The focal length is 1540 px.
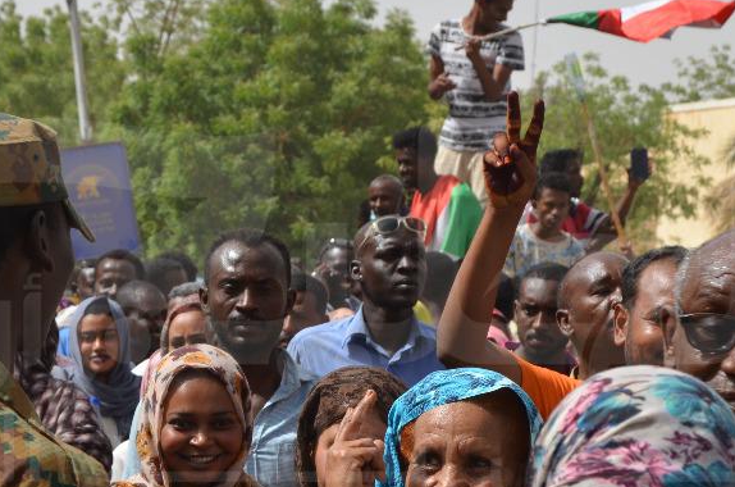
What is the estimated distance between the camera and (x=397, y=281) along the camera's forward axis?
5767 mm

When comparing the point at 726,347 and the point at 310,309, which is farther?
the point at 310,309

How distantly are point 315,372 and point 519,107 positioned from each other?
1851 millimetres

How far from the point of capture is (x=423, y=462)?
3.36 metres

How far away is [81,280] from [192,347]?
9651mm

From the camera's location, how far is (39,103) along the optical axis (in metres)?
47.2

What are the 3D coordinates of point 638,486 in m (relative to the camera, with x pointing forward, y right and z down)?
(1.97, 0.34, 0.31)

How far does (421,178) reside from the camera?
34.6 feet

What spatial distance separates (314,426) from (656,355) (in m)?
0.94

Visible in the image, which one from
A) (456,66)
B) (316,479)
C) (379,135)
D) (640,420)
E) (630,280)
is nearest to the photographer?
(640,420)

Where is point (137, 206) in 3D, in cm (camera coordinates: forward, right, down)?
(2180, -327, -52)

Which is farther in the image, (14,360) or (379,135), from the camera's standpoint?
(379,135)

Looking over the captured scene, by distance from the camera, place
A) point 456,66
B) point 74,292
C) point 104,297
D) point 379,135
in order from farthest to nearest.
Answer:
point 379,135 → point 74,292 → point 456,66 → point 104,297

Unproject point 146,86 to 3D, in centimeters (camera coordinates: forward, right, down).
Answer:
(2829, -407, -289)

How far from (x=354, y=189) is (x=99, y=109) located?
18694 millimetres

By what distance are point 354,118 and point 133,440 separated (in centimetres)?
2515

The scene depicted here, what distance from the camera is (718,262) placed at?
3.37m

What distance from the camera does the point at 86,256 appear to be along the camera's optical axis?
1316cm

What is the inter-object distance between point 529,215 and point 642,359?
18.6 ft

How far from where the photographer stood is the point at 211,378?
434 centimetres

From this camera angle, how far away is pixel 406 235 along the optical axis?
595 cm

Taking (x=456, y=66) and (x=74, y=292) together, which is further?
(x=74, y=292)

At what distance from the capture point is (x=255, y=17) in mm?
29822
